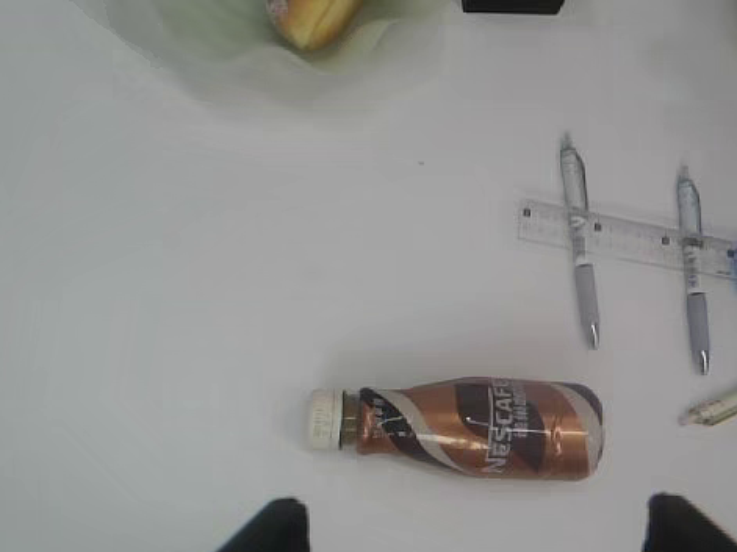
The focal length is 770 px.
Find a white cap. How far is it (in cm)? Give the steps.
Location: (326, 402)
Edge pixels: (324, 390), (324, 449)
Size in pixels = 449 - 390 = 59 px
Actual size: about 3.2 cm
Depth = focal length * actual size / size in pixels = 770 * 3.2 / 59 = 41.8 cm
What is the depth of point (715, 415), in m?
0.503
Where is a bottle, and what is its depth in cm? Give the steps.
Location: (468, 426)
Edge pixels: (310, 417), (602, 434)
Size in pixels = sqrt((602 - 310)^2 + (434 - 417)^2) = 292 px
Actual size: about 16.0 cm
Depth = focal length * actual size / size in pixels = 770 * 16.0 / 292 = 42.2 cm
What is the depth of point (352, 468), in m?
0.443
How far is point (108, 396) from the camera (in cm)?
41.9
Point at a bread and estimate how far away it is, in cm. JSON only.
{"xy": [312, 24], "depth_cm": 45.1}
